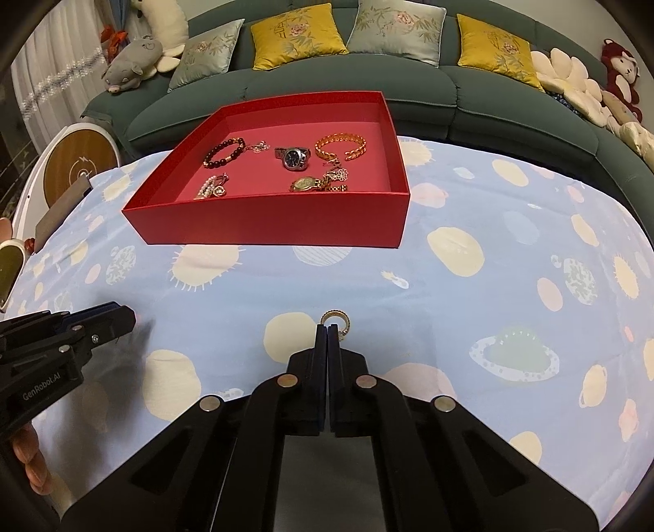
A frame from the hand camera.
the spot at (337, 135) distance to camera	27.8 centimetres
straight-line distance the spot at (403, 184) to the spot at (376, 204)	2.6 centimetres
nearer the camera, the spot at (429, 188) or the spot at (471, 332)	the spot at (471, 332)
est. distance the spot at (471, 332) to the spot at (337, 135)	25.8 centimetres
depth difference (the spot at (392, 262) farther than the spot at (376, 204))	2.4 centimetres
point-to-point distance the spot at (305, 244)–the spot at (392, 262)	6.4 centimetres
